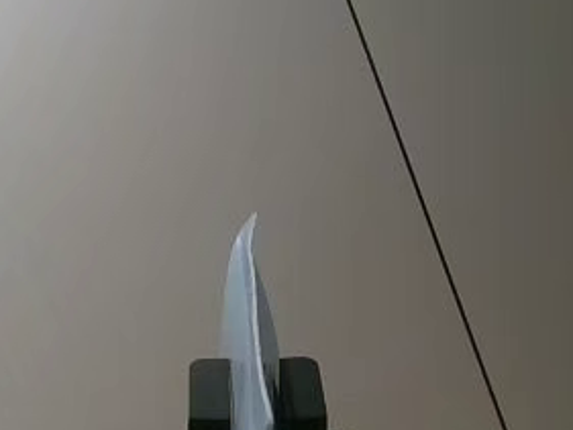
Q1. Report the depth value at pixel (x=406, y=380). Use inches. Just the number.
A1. 23.8

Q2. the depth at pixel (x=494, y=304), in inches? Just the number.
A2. 26.1

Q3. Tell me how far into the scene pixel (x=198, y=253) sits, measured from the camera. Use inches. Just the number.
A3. 21.2

